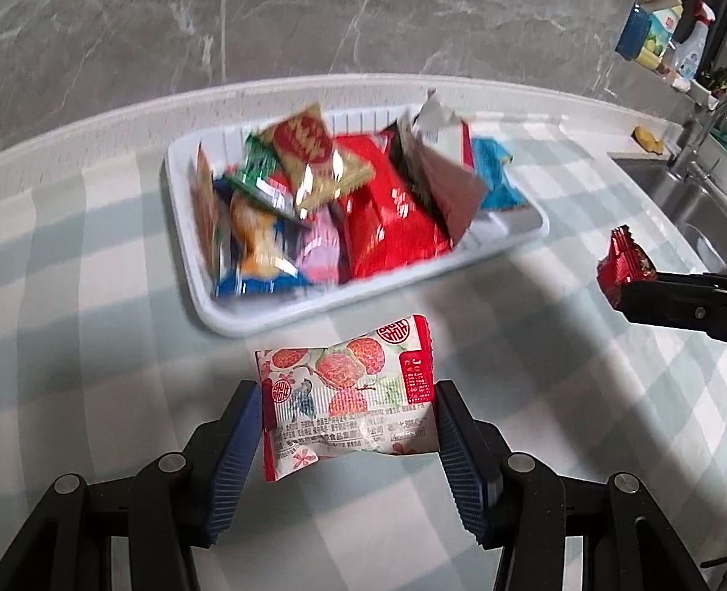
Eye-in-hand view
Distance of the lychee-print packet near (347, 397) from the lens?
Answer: Roughly 10.9 cm
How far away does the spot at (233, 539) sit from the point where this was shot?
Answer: Roughly 14.8 cm
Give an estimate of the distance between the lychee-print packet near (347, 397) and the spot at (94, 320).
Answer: Roughly 19.0 cm
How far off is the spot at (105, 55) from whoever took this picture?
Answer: Roughly 20.0 cm
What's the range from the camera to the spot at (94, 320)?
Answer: Roughly 19.7 cm
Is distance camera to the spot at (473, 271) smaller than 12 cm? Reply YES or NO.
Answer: NO
